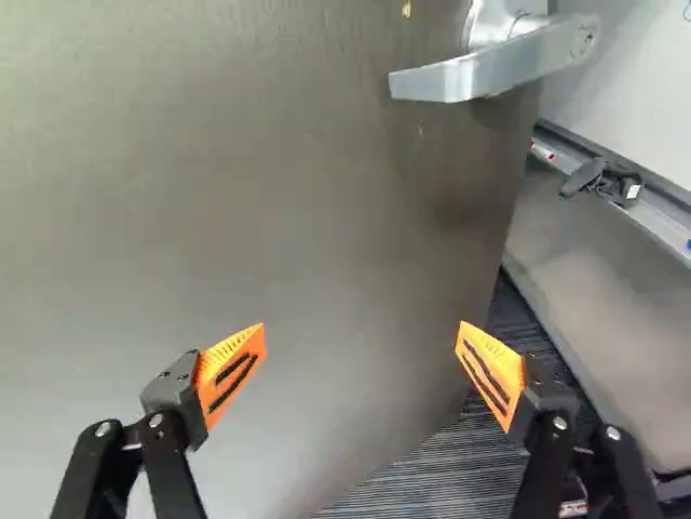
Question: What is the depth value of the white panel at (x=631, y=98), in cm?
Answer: Somewhere near 51.9 cm.

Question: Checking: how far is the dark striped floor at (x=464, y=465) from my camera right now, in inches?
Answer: It's roughly 30.5 in from the lens.

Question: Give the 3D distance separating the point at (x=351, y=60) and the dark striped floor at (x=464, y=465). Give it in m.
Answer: Around 1.007 m.

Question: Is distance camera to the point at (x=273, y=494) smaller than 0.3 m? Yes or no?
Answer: no

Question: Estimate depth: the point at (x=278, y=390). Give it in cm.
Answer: Maybe 31.1 cm.

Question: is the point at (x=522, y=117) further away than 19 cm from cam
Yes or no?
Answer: yes

